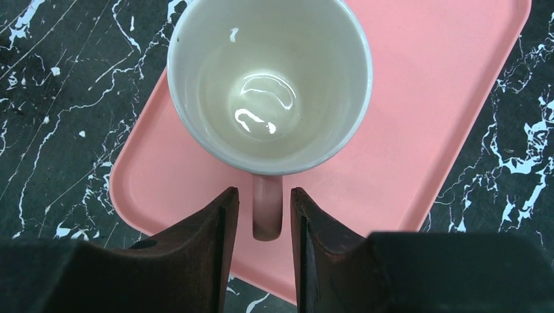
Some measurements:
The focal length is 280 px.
Tell me how far into the scene pixel 371,16 sits, measured from the camera.
=> 21.7 cm
i need the depth for pixel 142,227
=> 20.1 cm
In terms of depth, which comes first from the camera: pixel 76,237 or pixel 331,235?
=> pixel 331,235
For this image, determine the depth of pixel 114,68.
=> 20.7 cm
